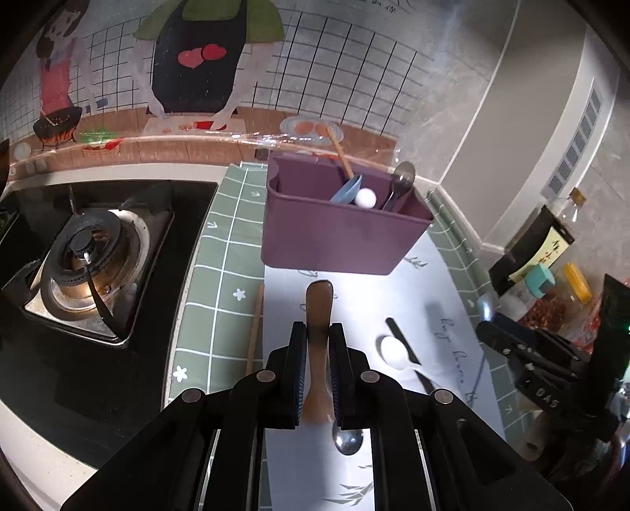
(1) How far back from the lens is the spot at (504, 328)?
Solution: 157 millimeters.
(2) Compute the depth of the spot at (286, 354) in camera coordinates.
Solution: 93 millimeters.
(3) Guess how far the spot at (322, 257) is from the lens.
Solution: 279 millimeters.
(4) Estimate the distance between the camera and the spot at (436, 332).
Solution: 282 millimeters.
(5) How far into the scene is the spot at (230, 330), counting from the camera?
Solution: 217 millimeters.
